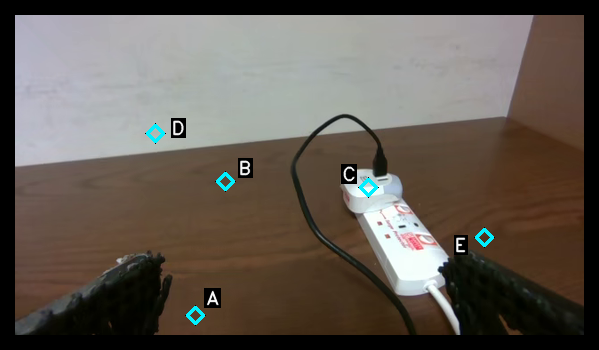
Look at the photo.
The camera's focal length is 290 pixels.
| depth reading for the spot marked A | 27.7 cm. |
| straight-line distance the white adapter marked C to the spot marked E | 15.3 cm. |
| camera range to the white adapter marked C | 35.2 cm. |
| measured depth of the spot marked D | 59.3 cm. |
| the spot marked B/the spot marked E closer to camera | The spot marked E. |
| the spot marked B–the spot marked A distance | 25.2 cm. |
